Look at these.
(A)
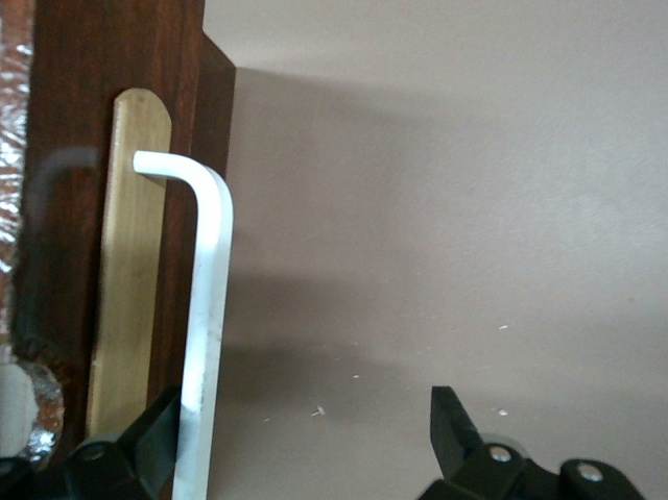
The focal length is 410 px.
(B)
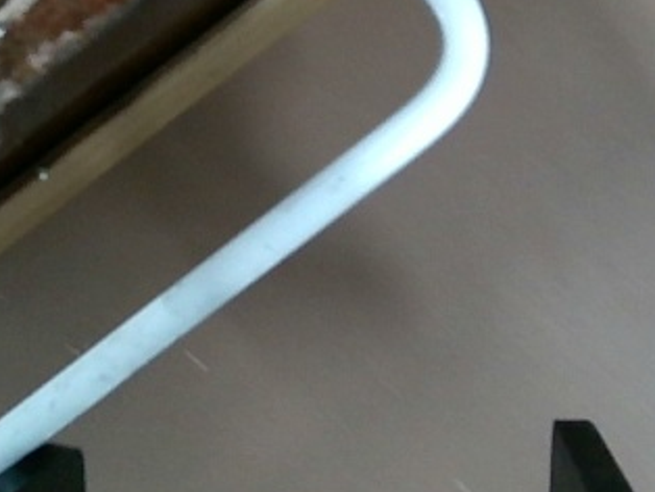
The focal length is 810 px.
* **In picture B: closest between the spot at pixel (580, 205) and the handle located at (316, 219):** The handle located at (316, 219).
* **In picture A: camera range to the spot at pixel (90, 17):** 12.1 cm.
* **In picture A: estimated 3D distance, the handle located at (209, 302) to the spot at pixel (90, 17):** 9.4 cm.
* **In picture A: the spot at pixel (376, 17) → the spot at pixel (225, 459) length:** 32.9 cm.
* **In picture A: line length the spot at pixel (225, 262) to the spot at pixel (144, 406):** 6.7 cm.
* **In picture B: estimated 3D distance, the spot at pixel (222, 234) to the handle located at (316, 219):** 17.0 cm.
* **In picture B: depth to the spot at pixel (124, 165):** 28.1 cm.
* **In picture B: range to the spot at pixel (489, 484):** 28.4 cm.
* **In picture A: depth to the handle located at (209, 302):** 13.2 cm.
